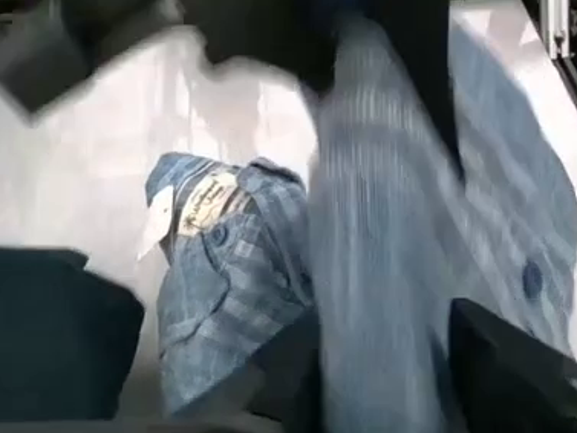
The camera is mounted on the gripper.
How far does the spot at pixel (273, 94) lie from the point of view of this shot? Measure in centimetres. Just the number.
49.6

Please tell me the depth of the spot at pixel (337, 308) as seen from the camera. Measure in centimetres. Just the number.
9.3

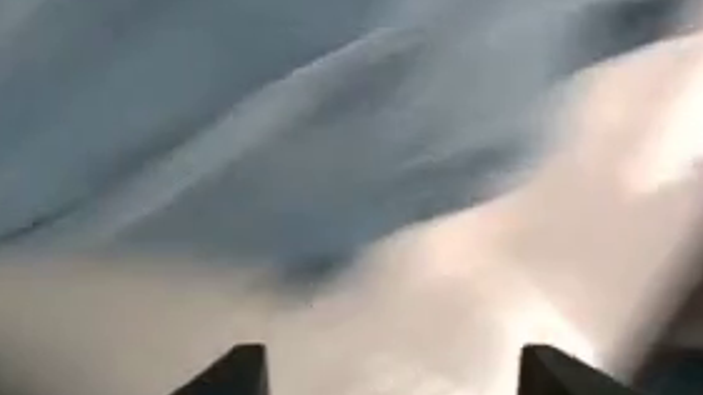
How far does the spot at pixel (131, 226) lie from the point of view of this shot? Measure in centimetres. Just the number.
21.5

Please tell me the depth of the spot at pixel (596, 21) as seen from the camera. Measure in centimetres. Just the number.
27.0

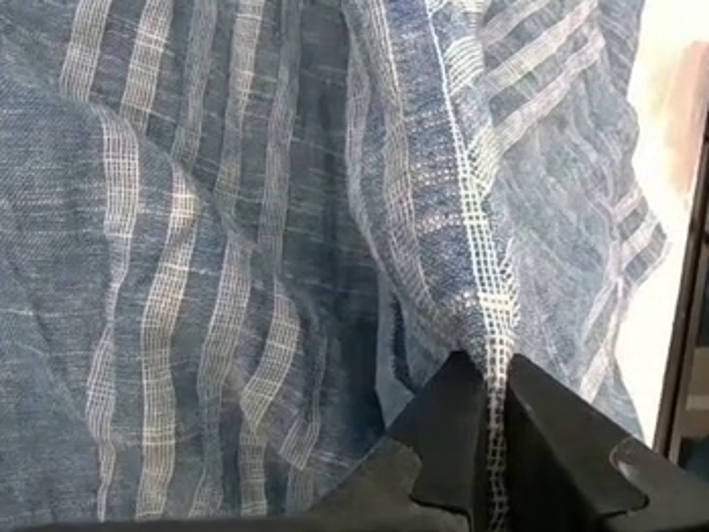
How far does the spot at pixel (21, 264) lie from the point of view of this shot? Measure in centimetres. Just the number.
16.5

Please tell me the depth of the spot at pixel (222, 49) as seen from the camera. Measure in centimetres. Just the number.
20.6

